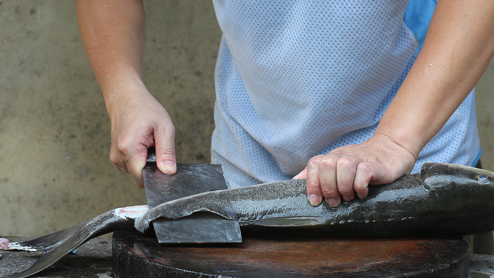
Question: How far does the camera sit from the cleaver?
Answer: 101 cm

